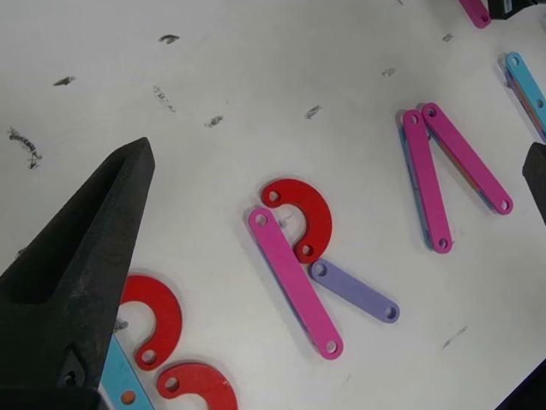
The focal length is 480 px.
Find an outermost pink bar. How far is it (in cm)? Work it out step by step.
Position in the image: (443, 129)
Endpoints: (423, 105), (509, 211)
Size in pixels = sqrt((509 - 423)**2 + (211 - 105)**2) = 136 px
Physical size ~ 13.0 cm
Distance = focal length * physical size / size in pixels = 480 * 13.0 / 136 = 45.9 cm
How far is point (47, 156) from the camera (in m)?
0.341
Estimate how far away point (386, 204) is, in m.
0.423
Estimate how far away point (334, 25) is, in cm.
44.1
